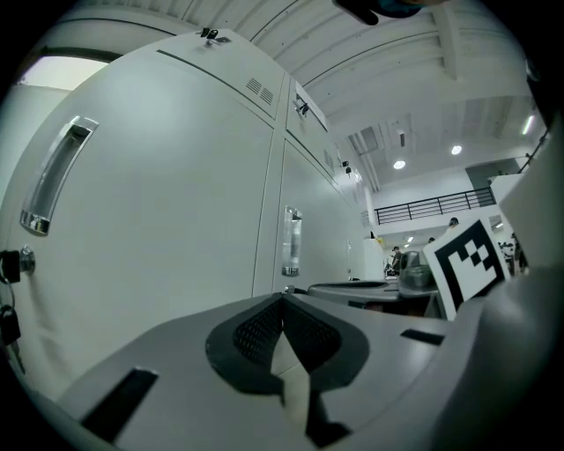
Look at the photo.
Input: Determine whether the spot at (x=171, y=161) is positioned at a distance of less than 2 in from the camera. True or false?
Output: false
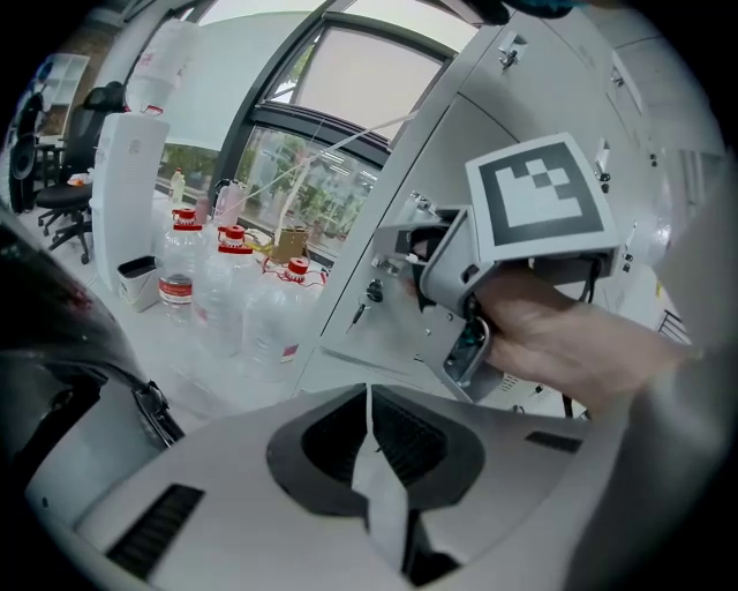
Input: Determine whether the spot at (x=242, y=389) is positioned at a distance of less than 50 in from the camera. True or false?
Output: true
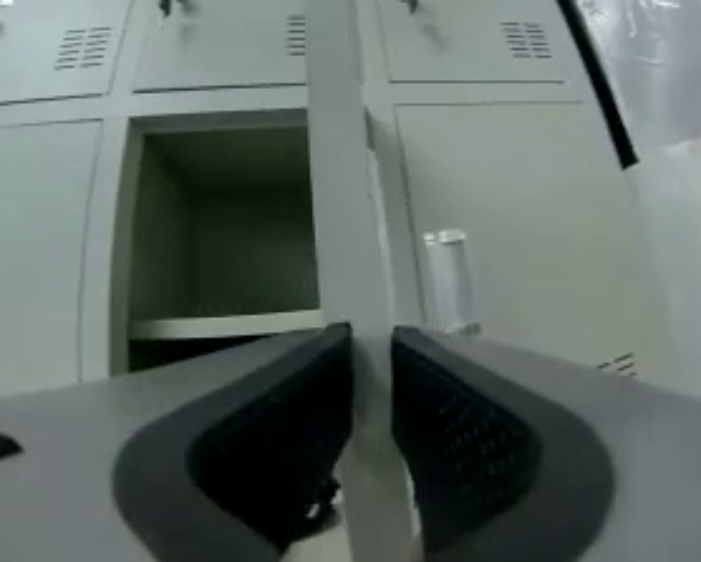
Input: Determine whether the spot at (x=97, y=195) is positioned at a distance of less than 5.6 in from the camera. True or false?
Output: false
